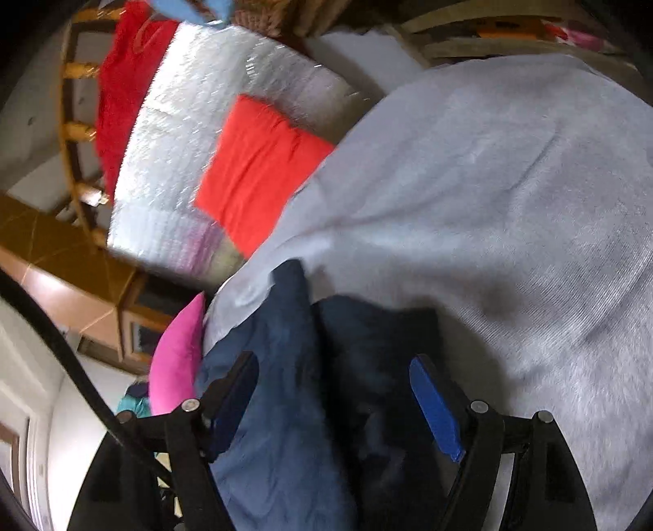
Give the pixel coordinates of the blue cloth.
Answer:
[286, 409]

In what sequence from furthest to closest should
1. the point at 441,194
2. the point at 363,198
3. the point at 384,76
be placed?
the point at 384,76 > the point at 363,198 > the point at 441,194

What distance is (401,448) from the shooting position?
4.72 inches

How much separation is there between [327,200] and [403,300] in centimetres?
26.2

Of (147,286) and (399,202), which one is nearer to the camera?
(399,202)

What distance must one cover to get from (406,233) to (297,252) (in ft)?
0.700

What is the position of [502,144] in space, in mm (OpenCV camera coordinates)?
(144, -120, 148)

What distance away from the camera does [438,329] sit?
6.39 inches

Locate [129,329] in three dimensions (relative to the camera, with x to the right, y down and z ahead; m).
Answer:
(-0.889, 0.183, 0.833)

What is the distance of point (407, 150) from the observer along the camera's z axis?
0.257 metres

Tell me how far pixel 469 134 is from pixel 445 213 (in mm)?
94

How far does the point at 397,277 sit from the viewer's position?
0.209m

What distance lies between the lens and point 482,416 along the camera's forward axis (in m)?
0.064

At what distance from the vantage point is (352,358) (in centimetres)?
17.2

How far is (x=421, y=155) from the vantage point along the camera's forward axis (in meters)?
0.232

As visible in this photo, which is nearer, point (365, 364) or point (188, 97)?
point (365, 364)

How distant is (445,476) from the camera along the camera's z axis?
111 mm

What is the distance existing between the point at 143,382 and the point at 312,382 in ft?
4.024
